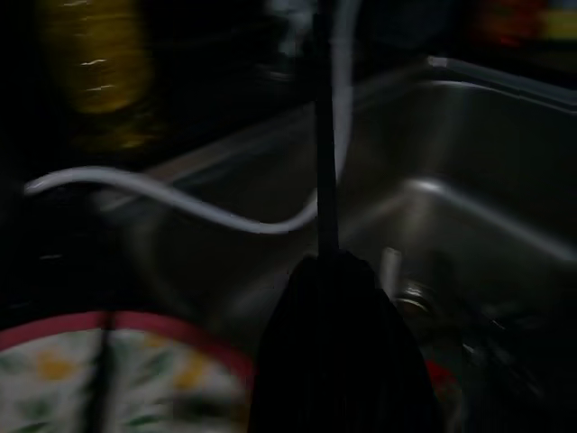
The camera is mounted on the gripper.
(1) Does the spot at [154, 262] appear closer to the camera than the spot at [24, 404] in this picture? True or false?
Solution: False.
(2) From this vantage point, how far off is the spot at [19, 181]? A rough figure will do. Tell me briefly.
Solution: About 0.26 m.
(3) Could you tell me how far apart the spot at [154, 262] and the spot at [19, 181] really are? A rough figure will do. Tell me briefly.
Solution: Roughly 0.11 m.
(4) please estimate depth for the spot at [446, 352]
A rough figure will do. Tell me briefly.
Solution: Depth: 0.42 m.
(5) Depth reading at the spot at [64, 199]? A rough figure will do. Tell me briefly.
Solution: About 0.27 m.
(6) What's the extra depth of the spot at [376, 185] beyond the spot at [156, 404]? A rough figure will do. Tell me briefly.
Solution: About 0.41 m further away.
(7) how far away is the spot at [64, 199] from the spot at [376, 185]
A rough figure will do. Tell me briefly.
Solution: ~0.42 m
